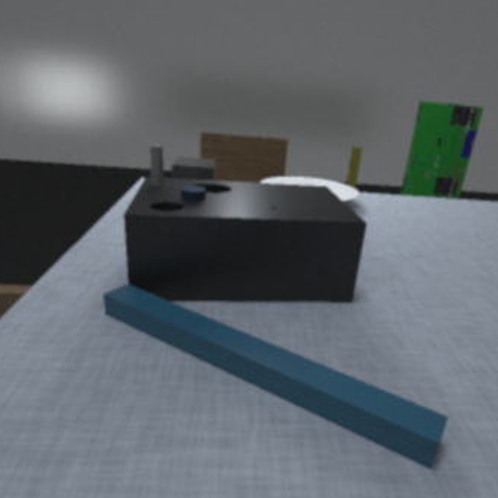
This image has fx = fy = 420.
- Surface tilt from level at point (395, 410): 0°
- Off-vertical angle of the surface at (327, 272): 0°
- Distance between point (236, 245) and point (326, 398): 15 centimeters
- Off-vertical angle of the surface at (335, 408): 0°
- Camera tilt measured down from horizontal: 21°
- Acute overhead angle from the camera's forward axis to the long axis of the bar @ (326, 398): 57°
